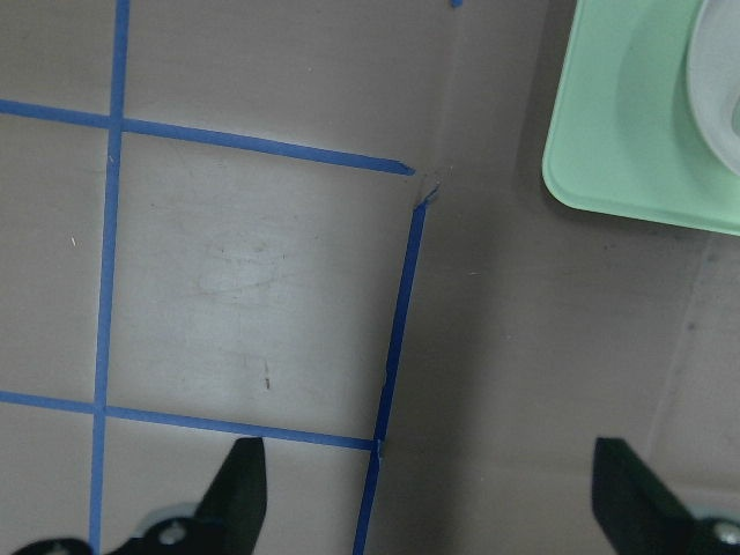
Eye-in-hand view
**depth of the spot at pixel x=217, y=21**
Roughly 39.5 centimetres.

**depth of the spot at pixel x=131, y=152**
Roughly 41.4 centimetres.

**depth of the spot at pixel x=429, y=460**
Roughly 47.6 centimetres.

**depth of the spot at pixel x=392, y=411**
Roughly 46.5 centimetres.

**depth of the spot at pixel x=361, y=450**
Roughly 47.3 centimetres.

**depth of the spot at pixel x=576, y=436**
Roughly 47.4 centimetres.

